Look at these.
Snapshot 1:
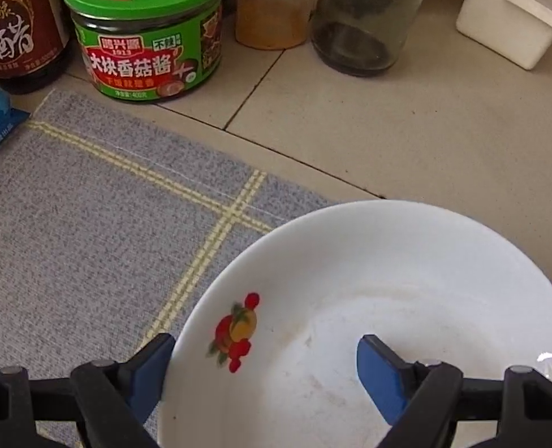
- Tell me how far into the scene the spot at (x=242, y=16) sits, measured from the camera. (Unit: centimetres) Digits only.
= 27.6
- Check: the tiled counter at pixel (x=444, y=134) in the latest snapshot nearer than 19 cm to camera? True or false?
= false
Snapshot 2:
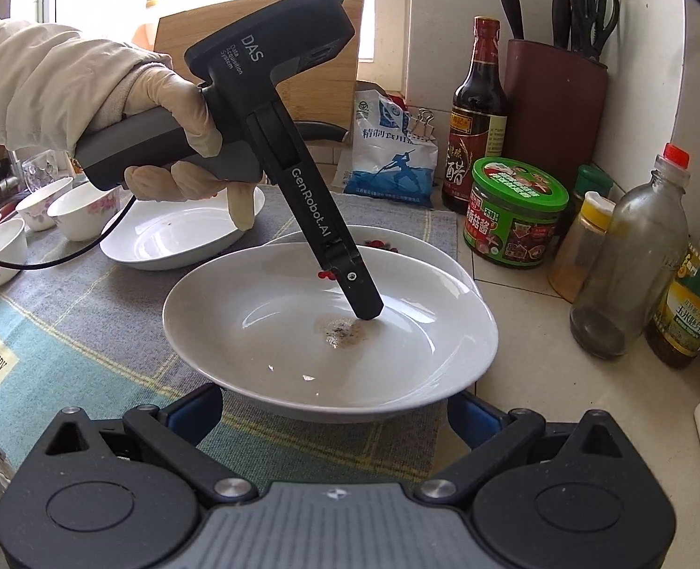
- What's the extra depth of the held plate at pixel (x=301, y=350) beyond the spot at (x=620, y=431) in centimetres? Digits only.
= 10.7
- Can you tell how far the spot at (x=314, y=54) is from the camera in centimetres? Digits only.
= 16.1
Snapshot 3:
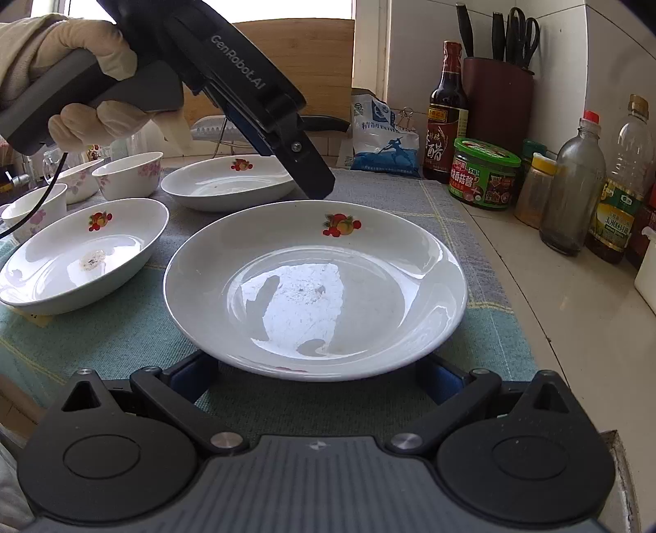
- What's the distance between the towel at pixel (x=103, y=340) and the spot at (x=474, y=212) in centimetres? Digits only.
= 41.8
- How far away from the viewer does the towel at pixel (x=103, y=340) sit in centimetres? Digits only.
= 15.9
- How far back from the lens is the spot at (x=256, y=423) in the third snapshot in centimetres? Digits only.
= 12.4
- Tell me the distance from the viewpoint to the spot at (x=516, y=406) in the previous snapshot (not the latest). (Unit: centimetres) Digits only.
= 19.9
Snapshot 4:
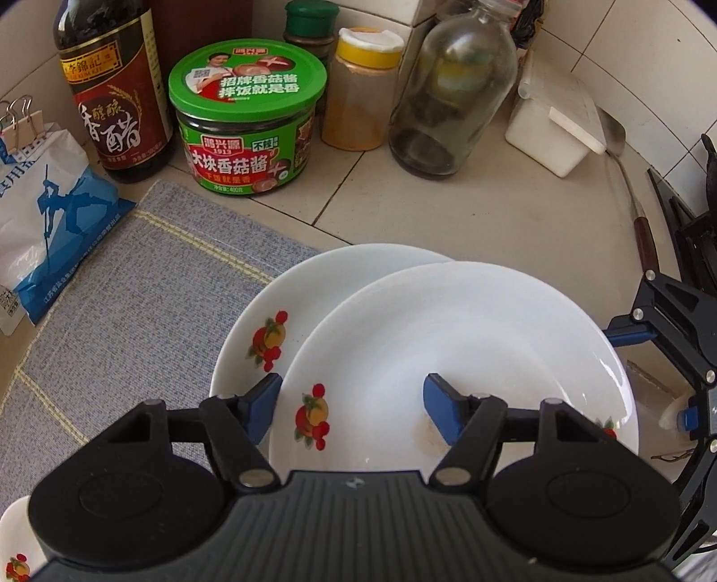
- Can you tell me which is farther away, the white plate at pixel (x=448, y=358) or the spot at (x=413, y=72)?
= spot at (x=413, y=72)
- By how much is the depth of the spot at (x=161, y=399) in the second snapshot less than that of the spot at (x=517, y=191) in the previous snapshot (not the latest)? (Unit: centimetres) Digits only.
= 18.1
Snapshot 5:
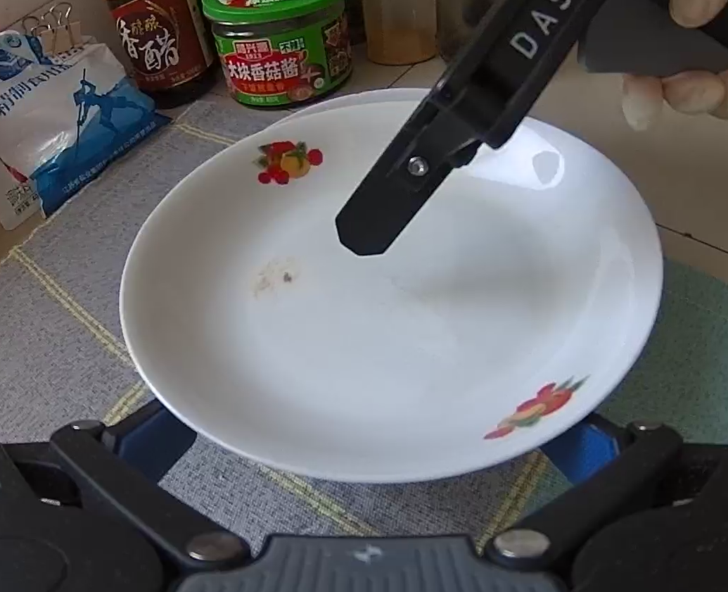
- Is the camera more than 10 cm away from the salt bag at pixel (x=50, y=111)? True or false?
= true
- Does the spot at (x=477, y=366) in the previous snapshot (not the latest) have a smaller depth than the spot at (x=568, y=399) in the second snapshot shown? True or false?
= true
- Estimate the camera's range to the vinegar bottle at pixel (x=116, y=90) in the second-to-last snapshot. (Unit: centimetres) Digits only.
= 13.5
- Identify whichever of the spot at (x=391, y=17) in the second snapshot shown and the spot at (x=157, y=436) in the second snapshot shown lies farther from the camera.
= spot at (x=391, y=17) in the second snapshot shown
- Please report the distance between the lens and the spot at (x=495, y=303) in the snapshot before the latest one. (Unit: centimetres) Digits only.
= 16.2
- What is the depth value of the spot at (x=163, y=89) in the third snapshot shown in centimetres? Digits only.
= 13.3
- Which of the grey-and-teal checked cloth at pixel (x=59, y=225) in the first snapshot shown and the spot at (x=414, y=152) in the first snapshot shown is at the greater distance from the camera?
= spot at (x=414, y=152) in the first snapshot shown
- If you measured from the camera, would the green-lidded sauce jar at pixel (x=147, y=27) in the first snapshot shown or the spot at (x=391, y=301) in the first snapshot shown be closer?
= spot at (x=391, y=301) in the first snapshot shown
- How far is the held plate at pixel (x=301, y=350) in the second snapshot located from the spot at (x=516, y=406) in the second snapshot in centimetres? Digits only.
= 14.4
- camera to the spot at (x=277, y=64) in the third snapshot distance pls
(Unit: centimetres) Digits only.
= 45.3
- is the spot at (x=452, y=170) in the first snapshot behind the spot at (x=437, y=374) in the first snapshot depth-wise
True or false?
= true
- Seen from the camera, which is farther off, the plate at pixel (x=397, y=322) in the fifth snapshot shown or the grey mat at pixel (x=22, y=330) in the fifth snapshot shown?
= grey mat
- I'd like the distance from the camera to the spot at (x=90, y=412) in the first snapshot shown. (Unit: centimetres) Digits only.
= 7.2
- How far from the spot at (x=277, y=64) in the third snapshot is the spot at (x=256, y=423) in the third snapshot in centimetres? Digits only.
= 56.8
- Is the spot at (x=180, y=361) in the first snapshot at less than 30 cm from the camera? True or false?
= true
